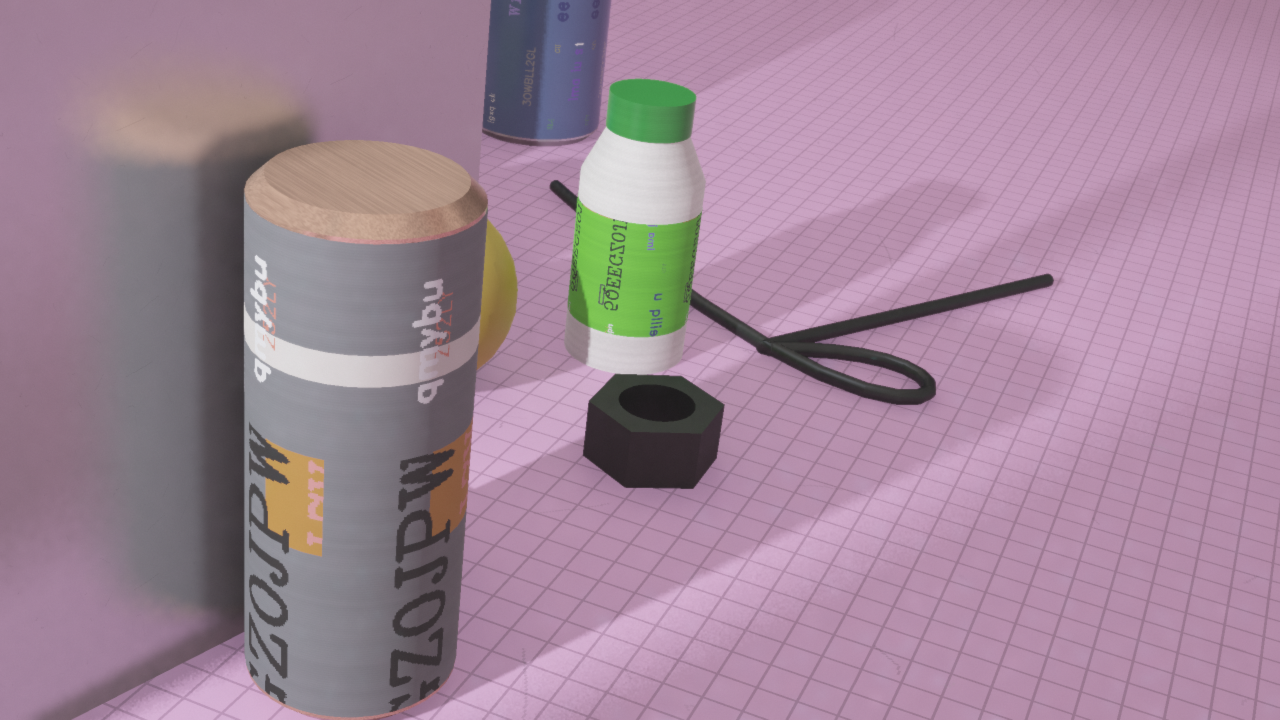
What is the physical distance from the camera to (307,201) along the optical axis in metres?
0.339

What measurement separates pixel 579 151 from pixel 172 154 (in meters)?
0.443

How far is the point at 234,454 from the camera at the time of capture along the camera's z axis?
39.7 cm

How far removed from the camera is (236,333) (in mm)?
382

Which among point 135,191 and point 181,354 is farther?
point 181,354

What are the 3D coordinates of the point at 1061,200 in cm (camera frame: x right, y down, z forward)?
(20.7, -7.8, 79.5)

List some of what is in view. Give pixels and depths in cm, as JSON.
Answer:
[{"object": "nut", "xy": [649, 442], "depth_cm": 50.2}, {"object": "bottle", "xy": [636, 232], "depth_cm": 55.3}]

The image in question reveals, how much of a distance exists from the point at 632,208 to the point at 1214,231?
361mm

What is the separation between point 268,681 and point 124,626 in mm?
37

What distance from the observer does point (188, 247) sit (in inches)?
14.23

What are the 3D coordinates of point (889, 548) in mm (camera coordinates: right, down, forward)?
(76, 57, 494)

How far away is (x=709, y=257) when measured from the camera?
682 mm

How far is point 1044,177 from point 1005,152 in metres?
0.036

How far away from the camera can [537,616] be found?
0.443m

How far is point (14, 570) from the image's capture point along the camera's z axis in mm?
356

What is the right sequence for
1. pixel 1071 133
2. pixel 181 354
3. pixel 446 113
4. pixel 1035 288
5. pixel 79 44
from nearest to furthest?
pixel 79 44 < pixel 181 354 < pixel 446 113 < pixel 1035 288 < pixel 1071 133

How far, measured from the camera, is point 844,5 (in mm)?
1101

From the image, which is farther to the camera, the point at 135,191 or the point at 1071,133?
the point at 1071,133
